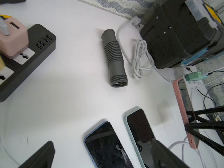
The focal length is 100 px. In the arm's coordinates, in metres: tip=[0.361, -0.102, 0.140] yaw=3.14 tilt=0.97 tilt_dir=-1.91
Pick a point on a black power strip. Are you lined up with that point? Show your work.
Black power strip: at (20, 66)
Spot straight below the gripper: (75, 141)
Offset right in the picture: about -0.109 m
Offset up in the picture: about 0.110 m
Picture right, in the arm's axes = (cos(yaw), sin(yaw)) = (cos(3.14), sin(3.14)) = (-1.000, 0.002)
Picture up, in the arm's axes = (-sin(yaw), cos(yaw)) = (-0.002, -1.000)
Move = offset right * picture right + offset up * picture up = -0.109 * (-1.000, 0.002) + 0.110 * (-0.002, -1.000) = (0.109, -0.110) m
Target = tip + move = (0.361, -0.102) + (0.109, -0.110) = (0.470, -0.212) m
Length of the move = sqrt(0.109^2 + (-0.110)^2) = 0.155 m
Lined up (within 0.02 m)? 0.155 >= 0.02, so no
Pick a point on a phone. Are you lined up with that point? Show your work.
Phone: at (183, 109)
Spot straight below the gripper: (75, 141)
Offset right in the picture: about 0.238 m
Offset up in the picture: about 0.062 m
Picture right, in the arm's axes = (cos(yaw), sin(yaw)) = (cos(3.14), sin(3.14)) = (-1.000, 0.002)
Picture up, in the arm's axes = (-sin(yaw), cos(yaw)) = (-0.002, -1.000)
Move = offset right * picture right + offset up * picture up = 0.238 * (-1.000, 0.002) + 0.062 * (-0.002, -1.000) = (-0.238, -0.062) m
Target = tip + move = (0.361, -0.102) + (-0.238, -0.062) = (0.123, -0.164) m
Length of the move = sqrt((-0.238)^2 + (-0.062)^2) = 0.246 m
Lined up (within 0.02 m)? 0.246 >= 0.02, so no
